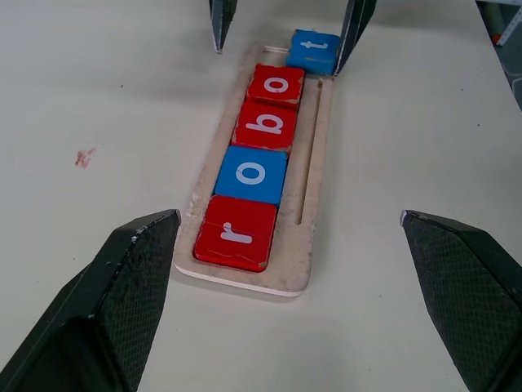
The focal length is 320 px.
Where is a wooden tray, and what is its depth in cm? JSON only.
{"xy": [285, 277], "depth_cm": 13.9}
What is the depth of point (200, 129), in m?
0.185
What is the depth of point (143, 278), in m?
0.074
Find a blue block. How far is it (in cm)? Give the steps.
Position in the image: (250, 173)
Endpoints: (221, 168), (283, 179)
Apparent span = sqrt((283 - 221)^2 + (179 - 168)^2) = 63 px
Real span ≈ 3.1 cm
Depth = focal length * real span / apparent span = 320 * 3.1 / 63 = 15.7 cm
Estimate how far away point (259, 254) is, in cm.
13.9
